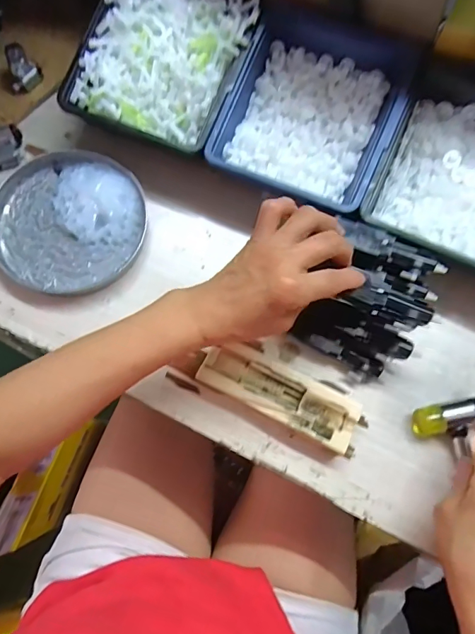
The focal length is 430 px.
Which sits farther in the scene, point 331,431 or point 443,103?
point 443,103

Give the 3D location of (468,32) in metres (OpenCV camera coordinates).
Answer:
(0.196, -0.242, 0.392)

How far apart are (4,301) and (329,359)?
0.996ft

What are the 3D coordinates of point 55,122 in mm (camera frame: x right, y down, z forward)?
(-191, -203, 457)

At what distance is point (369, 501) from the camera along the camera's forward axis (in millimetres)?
368

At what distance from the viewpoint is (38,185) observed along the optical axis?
1.417 ft

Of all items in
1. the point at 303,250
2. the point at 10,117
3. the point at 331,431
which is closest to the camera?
the point at 303,250

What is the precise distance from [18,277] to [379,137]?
35.0 cm

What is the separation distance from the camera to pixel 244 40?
0.400 m

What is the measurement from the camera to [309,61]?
431 millimetres

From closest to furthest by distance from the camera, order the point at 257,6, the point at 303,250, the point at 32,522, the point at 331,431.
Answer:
1. the point at 303,250
2. the point at 331,431
3. the point at 257,6
4. the point at 32,522

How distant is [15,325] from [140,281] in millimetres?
120

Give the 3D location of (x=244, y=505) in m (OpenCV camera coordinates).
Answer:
(0.007, 0.218, 0.495)

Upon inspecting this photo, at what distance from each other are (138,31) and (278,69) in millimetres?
133

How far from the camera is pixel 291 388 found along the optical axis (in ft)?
1.239

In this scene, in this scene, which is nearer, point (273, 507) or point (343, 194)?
point (343, 194)

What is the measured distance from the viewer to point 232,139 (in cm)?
41.3

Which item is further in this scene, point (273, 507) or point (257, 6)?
point (273, 507)

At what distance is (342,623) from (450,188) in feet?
1.433

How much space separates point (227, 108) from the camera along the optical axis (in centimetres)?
40.0

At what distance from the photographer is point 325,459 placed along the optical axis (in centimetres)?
37.5

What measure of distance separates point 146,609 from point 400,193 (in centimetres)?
41.8

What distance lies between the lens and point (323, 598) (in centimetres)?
42.7
